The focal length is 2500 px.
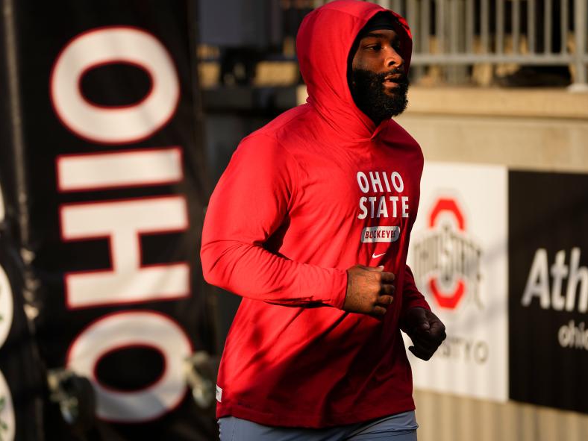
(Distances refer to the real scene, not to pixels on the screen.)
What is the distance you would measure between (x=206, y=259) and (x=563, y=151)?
5358 millimetres

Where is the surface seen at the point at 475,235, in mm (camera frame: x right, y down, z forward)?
(916, 75, 12608)

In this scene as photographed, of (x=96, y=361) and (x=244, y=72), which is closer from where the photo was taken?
(x=96, y=361)

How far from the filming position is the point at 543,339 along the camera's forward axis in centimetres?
1211

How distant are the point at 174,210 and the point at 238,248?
21.8ft

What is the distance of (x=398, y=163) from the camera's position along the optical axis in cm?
724

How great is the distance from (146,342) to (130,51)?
1.57 m

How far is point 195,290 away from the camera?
44.4 feet

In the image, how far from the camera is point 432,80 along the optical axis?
14602 millimetres

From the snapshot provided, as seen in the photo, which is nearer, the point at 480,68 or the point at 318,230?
the point at 318,230

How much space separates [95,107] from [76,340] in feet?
3.96

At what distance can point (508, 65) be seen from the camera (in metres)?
15.0

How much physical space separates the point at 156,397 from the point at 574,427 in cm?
251

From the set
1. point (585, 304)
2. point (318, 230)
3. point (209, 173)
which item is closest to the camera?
point (318, 230)

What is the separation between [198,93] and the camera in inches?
530

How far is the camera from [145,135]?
13.1 metres

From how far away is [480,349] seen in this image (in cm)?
1271

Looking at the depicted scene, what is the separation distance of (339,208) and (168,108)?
6497 mm

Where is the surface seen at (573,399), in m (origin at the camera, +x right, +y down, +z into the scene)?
(1.34, 0.86, 12.03)

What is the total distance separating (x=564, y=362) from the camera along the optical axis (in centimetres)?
1198

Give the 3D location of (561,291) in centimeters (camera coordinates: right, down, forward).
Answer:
(127, 34, 1185)

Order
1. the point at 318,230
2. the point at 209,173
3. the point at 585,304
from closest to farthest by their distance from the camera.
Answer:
1. the point at 318,230
2. the point at 585,304
3. the point at 209,173

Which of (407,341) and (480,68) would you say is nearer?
(407,341)
